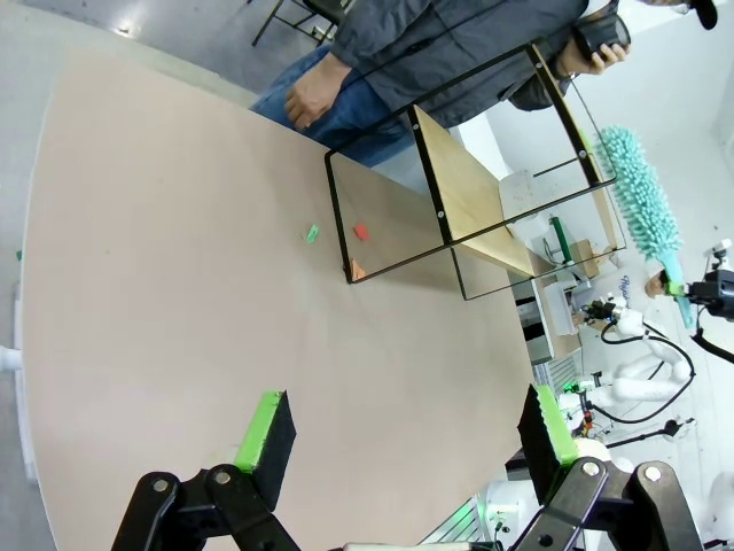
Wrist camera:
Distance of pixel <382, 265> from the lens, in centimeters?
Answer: 64.7
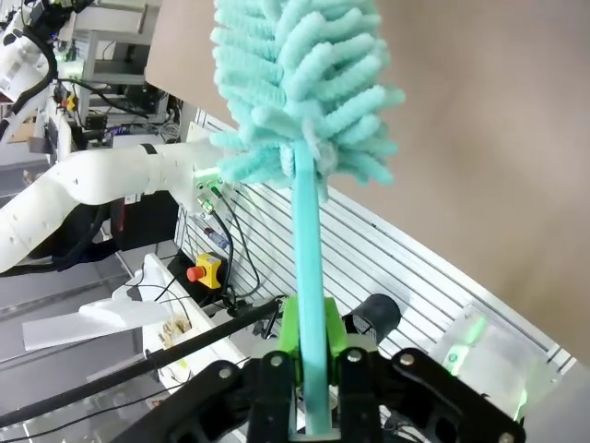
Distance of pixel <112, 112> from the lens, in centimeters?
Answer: 185.3
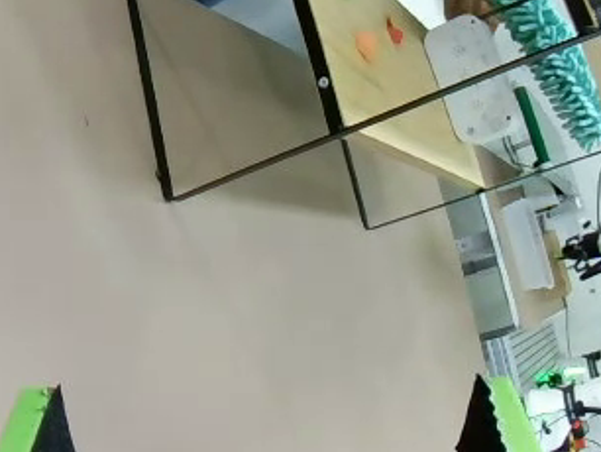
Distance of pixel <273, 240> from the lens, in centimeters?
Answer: 68.7
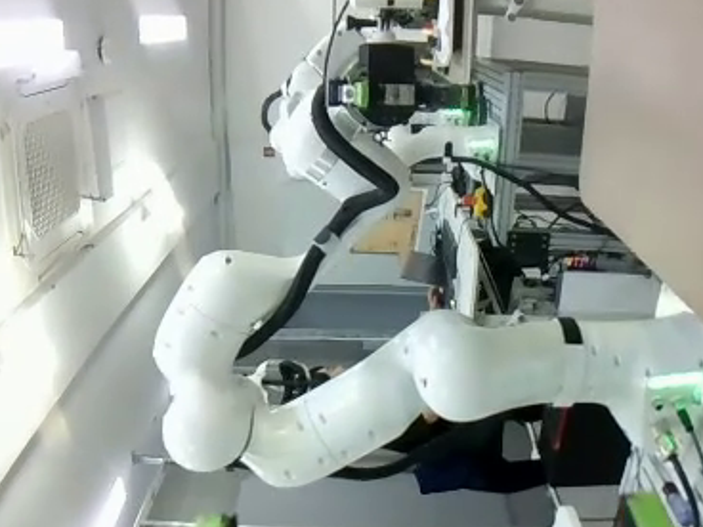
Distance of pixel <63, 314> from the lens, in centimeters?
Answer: 303.5
